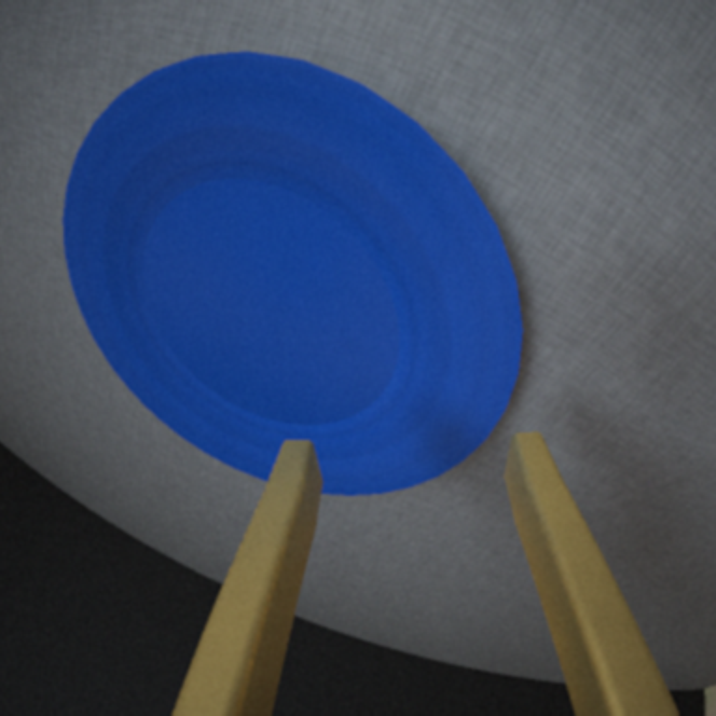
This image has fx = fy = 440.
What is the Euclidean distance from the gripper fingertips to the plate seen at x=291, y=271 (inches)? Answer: Around 4.4 in, I'd say.
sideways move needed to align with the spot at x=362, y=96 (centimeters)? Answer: Around 1.6 cm left.
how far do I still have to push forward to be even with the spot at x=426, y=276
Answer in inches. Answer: 2.9 in in the pointing direction.
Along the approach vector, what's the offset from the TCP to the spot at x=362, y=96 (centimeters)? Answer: 6.5 cm.
